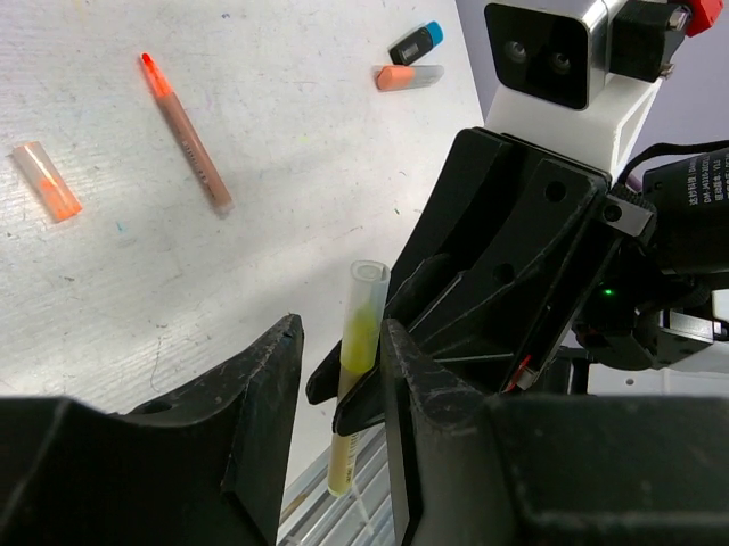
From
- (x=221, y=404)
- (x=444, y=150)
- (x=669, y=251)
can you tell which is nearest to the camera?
(x=221, y=404)

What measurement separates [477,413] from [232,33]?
0.361 m

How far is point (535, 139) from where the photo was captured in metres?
0.176

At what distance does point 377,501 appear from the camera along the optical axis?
0.418 metres

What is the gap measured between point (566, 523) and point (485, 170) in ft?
0.513

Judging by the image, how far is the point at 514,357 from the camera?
0.179 metres

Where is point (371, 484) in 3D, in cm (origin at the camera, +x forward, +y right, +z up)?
(41.4, 1.5, -19.2)

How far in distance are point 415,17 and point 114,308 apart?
47.1 centimetres

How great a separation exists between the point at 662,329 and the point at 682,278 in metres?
0.037

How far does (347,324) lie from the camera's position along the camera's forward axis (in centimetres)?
14.8

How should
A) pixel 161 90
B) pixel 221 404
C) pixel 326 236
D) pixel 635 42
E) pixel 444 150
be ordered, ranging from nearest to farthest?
pixel 221 404
pixel 635 42
pixel 161 90
pixel 326 236
pixel 444 150

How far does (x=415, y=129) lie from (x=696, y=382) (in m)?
0.367

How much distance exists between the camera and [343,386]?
0.159 metres

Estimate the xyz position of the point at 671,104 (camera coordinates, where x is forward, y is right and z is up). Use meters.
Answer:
(0.565, 0.403, 0.222)

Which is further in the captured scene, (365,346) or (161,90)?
(161,90)

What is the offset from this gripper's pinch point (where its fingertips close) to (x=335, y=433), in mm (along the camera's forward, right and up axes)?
(9, -2, -39)

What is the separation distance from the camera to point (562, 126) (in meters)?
0.169

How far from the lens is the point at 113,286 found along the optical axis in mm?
253

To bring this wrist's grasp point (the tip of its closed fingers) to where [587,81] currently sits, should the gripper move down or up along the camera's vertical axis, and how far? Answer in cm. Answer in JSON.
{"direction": "up", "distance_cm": 8.4}

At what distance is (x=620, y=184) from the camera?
169 millimetres

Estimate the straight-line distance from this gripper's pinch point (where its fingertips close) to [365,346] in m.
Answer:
0.011

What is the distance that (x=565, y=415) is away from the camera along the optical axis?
0.110 ft

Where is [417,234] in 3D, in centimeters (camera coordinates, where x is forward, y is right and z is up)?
(17.9, 2.5, 1.7)

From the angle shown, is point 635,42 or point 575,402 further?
point 635,42

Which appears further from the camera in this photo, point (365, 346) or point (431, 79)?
point (431, 79)

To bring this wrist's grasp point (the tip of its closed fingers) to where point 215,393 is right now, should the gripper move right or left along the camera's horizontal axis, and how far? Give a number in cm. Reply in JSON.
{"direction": "left", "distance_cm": 2.1}
